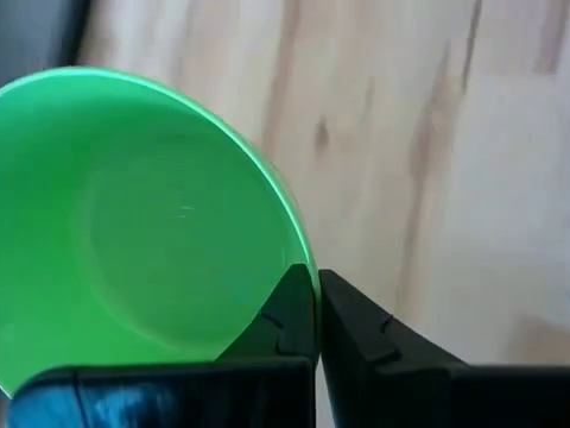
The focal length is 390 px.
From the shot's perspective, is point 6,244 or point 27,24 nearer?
point 6,244

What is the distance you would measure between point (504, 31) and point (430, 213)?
0.112 m

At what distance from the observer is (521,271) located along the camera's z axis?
20.0 cm

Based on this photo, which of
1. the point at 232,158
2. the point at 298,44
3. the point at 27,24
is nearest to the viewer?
the point at 232,158

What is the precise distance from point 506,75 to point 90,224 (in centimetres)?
22.6

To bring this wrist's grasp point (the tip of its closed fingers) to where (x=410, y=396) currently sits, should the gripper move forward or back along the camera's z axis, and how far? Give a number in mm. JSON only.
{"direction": "back", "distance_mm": 62}

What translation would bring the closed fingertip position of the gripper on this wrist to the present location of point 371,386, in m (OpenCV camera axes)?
(0.004, 0.007, -0.049)

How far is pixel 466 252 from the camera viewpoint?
8.37 inches

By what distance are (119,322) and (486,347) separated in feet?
0.598

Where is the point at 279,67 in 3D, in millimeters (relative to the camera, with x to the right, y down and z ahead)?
(-4, -107, 282)

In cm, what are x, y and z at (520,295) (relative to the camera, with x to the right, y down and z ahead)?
(12.3, 4.2, 19.9)

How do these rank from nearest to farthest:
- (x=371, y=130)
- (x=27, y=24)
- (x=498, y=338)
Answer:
1. (x=498, y=338)
2. (x=371, y=130)
3. (x=27, y=24)

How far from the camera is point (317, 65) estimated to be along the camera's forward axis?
10.59 inches

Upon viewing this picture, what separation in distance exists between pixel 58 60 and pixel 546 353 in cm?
46.5

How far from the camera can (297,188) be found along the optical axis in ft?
0.862

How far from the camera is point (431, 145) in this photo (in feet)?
0.749

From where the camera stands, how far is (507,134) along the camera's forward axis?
8.32 inches

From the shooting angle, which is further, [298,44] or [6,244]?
[298,44]

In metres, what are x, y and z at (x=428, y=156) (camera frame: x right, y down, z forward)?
(0.085, -0.034, 0.228)

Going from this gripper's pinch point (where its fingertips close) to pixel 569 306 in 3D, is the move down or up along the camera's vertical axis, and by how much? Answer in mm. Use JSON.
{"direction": "down", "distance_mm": 26}

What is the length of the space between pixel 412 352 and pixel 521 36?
22.6cm

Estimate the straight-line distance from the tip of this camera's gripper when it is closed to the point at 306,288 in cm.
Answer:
2.1

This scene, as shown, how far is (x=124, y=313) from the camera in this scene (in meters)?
0.155

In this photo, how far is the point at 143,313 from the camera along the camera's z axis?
0.155m

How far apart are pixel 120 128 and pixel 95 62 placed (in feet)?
1.004

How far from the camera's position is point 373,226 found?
0.777 ft

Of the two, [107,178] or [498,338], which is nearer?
[107,178]
